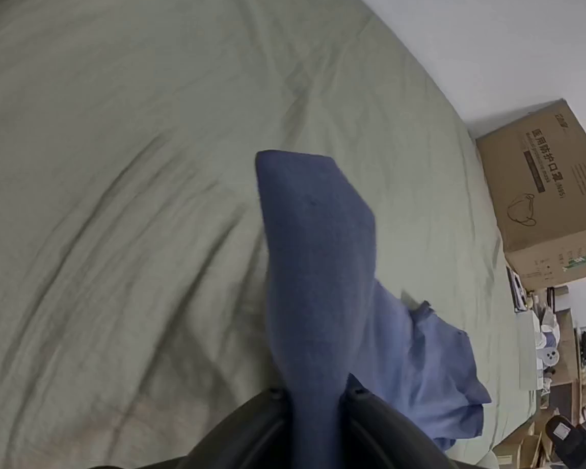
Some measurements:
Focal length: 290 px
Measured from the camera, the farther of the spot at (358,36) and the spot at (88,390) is the spot at (358,36).
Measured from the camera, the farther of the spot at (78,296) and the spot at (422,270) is the spot at (422,270).
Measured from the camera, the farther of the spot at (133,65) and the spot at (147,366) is the spot at (133,65).
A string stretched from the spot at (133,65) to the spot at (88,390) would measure 23.0 cm.
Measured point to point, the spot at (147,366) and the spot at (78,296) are 5.6 cm apart.
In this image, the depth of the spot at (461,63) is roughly 83.3 cm.
